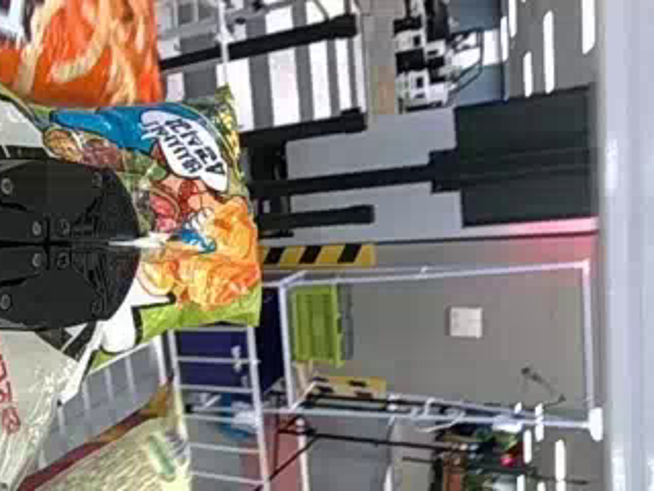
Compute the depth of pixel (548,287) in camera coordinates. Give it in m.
approximately 1.81 metres
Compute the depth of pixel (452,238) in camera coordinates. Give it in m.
approximately 1.94 metres
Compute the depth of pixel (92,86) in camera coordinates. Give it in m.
approximately 0.26 metres
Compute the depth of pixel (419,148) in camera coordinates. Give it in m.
approximately 1.93 metres
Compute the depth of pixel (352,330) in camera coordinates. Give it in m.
approximately 2.05 metres
